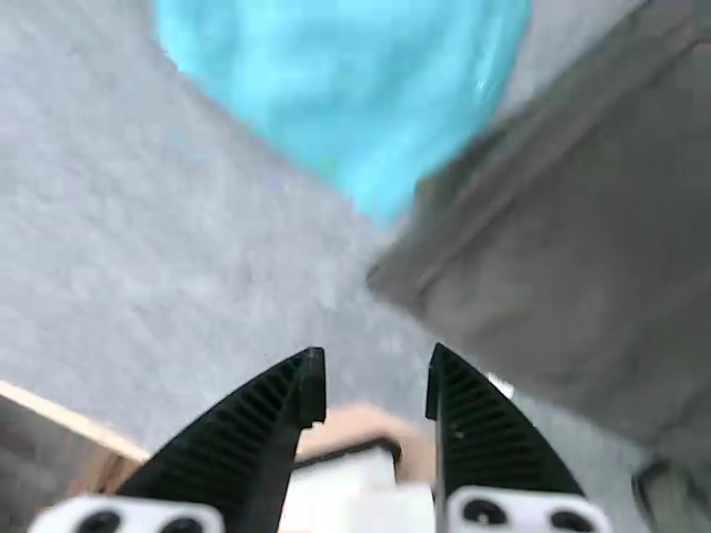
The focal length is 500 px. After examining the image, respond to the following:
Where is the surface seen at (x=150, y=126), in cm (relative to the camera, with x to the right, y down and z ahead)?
(-7.0, -4.9, 18.3)

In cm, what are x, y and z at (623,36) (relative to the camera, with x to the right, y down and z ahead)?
(9.3, -7.5, 16.9)

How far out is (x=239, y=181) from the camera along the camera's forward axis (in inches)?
7.61

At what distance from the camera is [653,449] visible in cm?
25.8

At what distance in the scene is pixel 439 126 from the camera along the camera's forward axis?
0.17 m

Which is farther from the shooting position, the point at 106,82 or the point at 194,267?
the point at 194,267

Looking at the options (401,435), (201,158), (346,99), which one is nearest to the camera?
(346,99)

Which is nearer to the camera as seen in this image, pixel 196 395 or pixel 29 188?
pixel 29 188

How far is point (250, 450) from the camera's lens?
0.09 m

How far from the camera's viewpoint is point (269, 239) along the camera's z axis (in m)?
0.20

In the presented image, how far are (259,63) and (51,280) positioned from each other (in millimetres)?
131

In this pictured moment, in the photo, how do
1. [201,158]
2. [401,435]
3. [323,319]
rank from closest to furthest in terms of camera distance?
[201,158]
[323,319]
[401,435]

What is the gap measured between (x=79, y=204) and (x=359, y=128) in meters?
0.11

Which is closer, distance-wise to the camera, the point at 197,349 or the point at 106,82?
the point at 106,82

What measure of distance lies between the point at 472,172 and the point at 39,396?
22.4 centimetres

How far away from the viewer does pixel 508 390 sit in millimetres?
237

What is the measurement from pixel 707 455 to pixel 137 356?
28.5 cm

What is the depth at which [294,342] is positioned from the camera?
0.23 meters

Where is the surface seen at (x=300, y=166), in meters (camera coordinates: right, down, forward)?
(-0.016, -0.036, 0.190)

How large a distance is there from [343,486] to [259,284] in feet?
0.40

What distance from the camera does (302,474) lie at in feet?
0.86

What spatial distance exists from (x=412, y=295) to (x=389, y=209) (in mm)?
41

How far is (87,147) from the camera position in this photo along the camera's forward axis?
0.19 m
